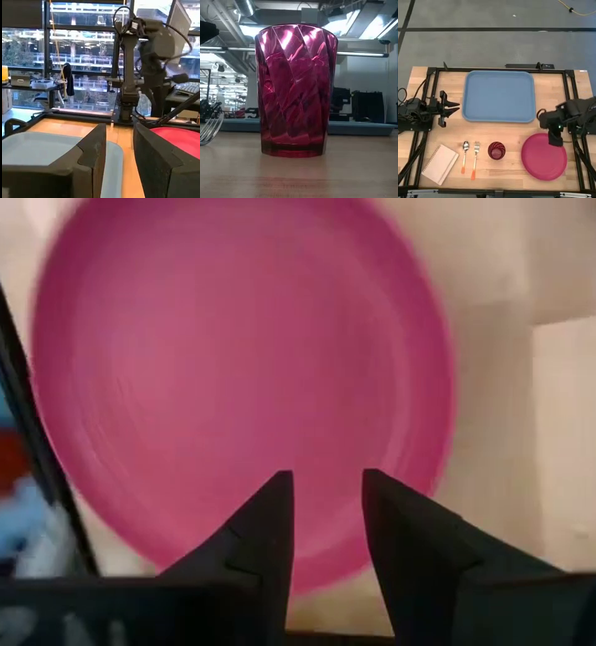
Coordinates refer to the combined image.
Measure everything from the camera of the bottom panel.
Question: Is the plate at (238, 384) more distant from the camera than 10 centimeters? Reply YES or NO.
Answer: YES.

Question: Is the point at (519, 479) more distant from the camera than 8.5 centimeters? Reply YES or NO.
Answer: YES.

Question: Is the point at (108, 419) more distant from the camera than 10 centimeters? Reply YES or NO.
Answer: YES.

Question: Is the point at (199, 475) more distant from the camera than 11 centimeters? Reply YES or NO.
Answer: YES.

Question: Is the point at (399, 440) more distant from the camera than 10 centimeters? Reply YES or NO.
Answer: YES.

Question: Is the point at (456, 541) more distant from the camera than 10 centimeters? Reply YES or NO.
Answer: NO.

